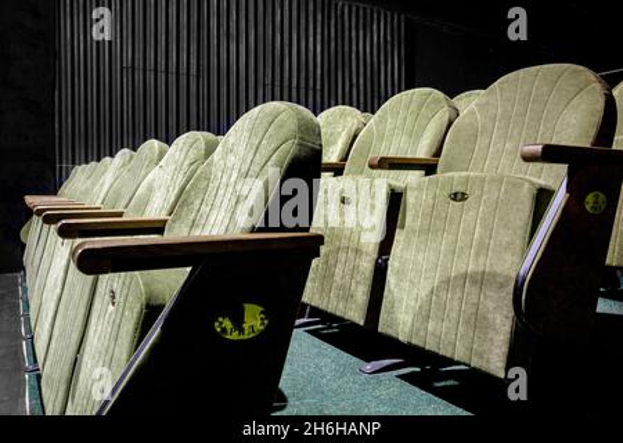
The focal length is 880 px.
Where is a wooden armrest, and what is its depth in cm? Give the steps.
Location: (180, 249)
Edges: (72, 258), (321, 238)
Apparent size = √((321 − 72)² + (258 − 238)²) = 250 px
Physical size ≈ 44.5 cm
Depth = focal length × physical size / apparent size = 880 × 44.5 / 250 = 156.6 cm
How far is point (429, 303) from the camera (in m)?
2.222
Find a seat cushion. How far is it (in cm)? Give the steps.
Location: (346, 245)
Edges: (337, 314), (357, 177)
Apparent size = √((357 − 337)² + (314 − 177)²) = 138 px
Physical size ≈ 41.2 cm
Depth = focal length × physical size / apparent size = 880 × 41.2 / 138 = 262.7 cm
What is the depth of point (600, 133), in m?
2.207
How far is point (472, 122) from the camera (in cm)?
263.4
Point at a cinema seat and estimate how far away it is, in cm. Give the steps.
Location: (209, 291)
Edges: (112, 413), (309, 114)
Apparent size = √((309 − 112)² + (413 − 114)²) = 358 px
Physical size ≈ 70.0 cm
Depth = focal length × physical size / apparent size = 880 × 70.0 / 358 = 172.1 cm
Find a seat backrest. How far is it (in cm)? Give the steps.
Location: (528, 121)
Edges: (440, 159), (608, 89)
Apparent size = √((608 − 440)² + (159 − 89)²) = 182 px
Physical size ≈ 50.9 cm
Depth = focal length × physical size / apparent size = 880 × 50.9 / 182 = 246.1 cm
